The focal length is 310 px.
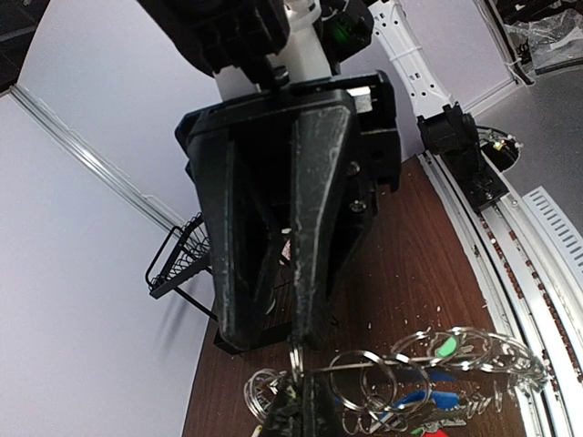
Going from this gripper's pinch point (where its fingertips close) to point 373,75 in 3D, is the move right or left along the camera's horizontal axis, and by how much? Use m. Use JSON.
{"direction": "right", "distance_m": 0.029}

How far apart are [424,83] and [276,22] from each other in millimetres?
399

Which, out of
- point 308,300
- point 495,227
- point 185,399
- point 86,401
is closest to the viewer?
point 308,300

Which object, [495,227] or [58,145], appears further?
[58,145]

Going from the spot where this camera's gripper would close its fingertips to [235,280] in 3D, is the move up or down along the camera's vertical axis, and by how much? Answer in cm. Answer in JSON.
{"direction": "up", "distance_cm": 3.6}

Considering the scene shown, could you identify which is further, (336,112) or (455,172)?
(455,172)

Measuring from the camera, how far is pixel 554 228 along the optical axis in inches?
12.68

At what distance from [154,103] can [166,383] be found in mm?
702

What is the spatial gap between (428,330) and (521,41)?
0.82m

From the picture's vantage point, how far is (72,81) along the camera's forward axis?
0.61m

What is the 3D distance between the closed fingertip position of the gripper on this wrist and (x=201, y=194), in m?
0.07

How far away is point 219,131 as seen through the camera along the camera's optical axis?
0.11m

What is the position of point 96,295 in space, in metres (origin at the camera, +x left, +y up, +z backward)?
(0.499, -0.165, -0.622)

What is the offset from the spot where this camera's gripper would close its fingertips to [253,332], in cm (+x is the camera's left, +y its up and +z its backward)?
(1.7, 1.7, -0.4)

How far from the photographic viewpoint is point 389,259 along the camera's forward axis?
52.6 centimetres

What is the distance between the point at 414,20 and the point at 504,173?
1.190ft

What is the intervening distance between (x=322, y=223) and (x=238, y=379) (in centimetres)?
61.4

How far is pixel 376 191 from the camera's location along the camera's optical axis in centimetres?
14.1

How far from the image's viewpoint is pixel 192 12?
7.0 cm

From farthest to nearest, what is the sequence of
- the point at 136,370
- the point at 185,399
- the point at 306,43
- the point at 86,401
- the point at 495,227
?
1. the point at 185,399
2. the point at 136,370
3. the point at 86,401
4. the point at 495,227
5. the point at 306,43

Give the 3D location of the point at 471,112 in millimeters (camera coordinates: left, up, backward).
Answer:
(-391, 263, -593)

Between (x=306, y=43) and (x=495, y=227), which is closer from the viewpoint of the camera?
(x=306, y=43)

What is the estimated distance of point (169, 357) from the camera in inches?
27.48

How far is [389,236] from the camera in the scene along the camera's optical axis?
0.56m

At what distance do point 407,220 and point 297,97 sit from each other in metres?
0.49

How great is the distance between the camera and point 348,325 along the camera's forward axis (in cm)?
49.4

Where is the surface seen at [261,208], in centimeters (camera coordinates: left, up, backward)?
(1.7, 0.9, -13.3)
